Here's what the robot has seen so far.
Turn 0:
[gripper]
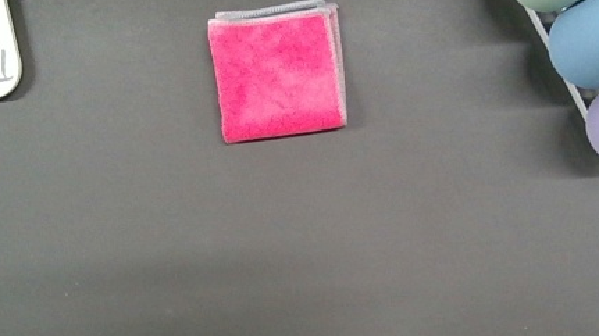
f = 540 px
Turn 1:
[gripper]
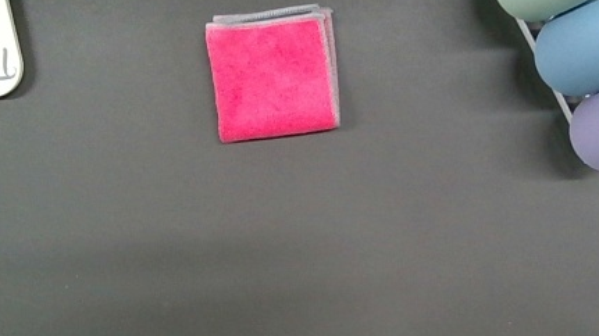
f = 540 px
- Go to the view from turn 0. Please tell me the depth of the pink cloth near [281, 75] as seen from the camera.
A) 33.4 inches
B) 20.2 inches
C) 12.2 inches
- B
